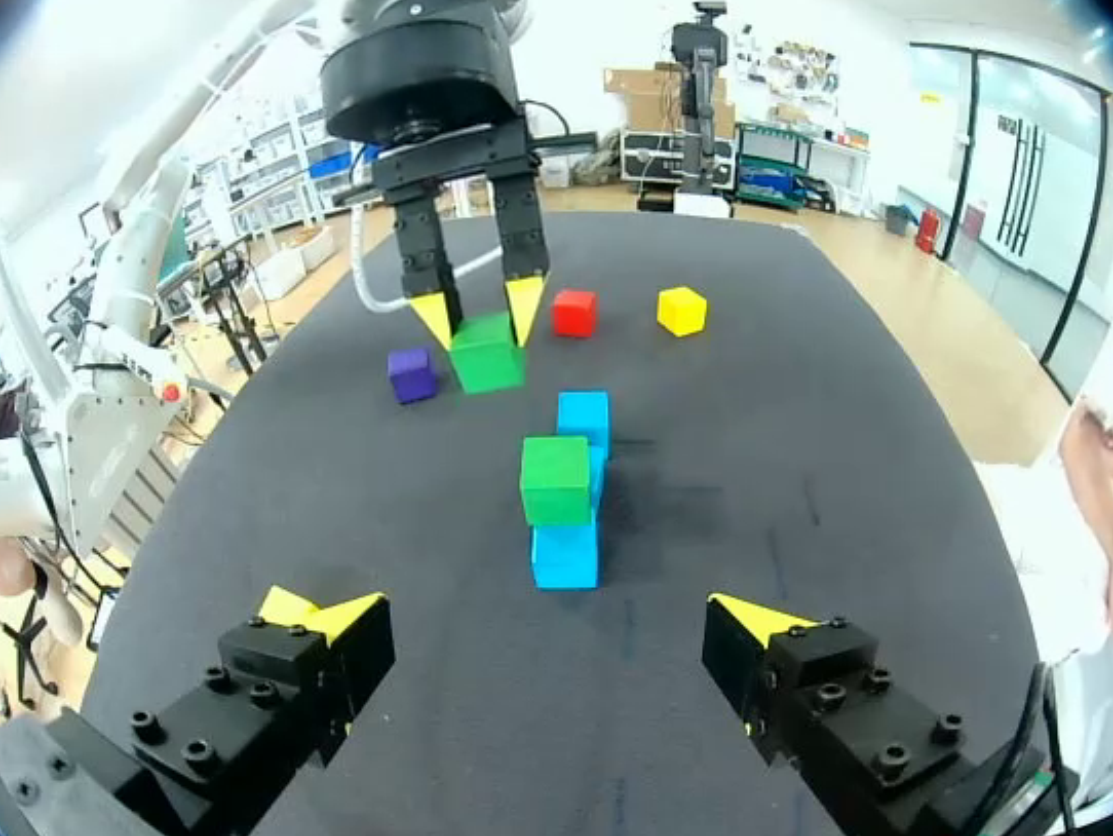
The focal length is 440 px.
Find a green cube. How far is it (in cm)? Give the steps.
Location: (557, 463)
Endpoints: (556, 436), (556, 524)
Size in pixels = 524 − 436 = 88 px
Physical size ≈ 4.0 cm
Distance = focal length × physical size ÷ size in pixels = 440 × 4.0 ÷ 88 = 20.0 cm
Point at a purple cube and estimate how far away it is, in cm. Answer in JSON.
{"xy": [411, 372], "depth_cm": 30.0}
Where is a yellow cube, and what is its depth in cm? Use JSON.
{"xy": [680, 311], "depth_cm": 34.3}
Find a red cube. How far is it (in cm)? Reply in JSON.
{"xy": [576, 305], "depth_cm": 34.4}
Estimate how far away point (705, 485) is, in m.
0.250
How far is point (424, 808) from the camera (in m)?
0.134
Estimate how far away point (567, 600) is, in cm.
20.7
